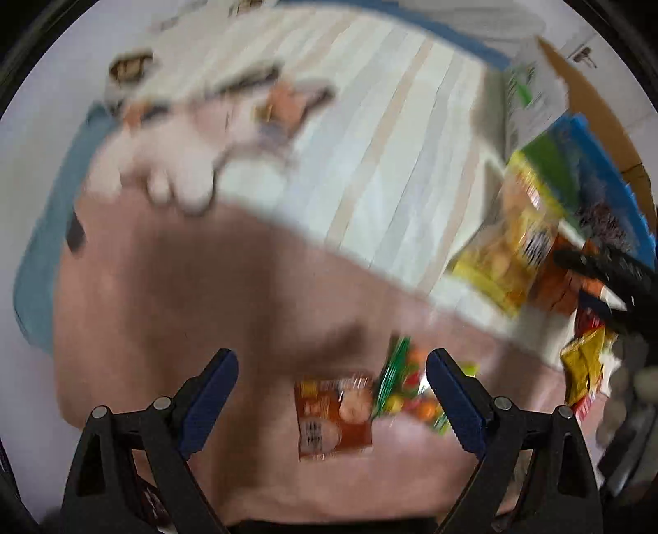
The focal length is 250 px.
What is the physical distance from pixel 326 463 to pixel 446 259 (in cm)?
20.6

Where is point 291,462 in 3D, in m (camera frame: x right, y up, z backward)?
(-0.036, -0.163, -0.175)

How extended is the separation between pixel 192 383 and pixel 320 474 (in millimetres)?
174

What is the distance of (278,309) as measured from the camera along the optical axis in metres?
0.18

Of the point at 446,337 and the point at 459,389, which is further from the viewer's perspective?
the point at 446,337

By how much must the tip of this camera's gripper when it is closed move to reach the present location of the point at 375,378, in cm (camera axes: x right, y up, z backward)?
(3.5, -4.6, -5.5)

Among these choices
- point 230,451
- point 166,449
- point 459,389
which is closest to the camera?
point 166,449

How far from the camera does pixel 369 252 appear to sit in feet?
0.62

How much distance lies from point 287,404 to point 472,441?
14.8cm

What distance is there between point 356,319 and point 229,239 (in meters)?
0.11

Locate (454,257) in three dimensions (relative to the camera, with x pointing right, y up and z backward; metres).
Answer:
(0.103, 0.016, -0.195)

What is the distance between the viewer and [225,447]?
169mm

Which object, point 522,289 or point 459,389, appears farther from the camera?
point 522,289

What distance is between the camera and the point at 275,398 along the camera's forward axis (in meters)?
0.18

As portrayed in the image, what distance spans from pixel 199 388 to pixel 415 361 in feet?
0.52

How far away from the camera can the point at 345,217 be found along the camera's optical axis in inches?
7.39

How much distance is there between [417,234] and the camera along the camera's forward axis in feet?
0.63

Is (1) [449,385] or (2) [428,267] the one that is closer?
(1) [449,385]

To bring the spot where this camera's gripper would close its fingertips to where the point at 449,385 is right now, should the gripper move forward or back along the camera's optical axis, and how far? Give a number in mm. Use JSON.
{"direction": "back", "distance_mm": 42}

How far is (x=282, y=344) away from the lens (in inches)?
7.10

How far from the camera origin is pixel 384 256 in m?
0.19

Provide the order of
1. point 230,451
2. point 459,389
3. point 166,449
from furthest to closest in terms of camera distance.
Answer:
point 230,451
point 459,389
point 166,449

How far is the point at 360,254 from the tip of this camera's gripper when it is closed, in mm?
81

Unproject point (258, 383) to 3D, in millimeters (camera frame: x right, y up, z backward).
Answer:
(-57, -83, -177)

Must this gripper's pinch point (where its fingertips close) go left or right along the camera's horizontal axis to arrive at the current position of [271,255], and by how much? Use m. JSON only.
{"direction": "left", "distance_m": 0.045}

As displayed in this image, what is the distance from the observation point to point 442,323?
194 mm
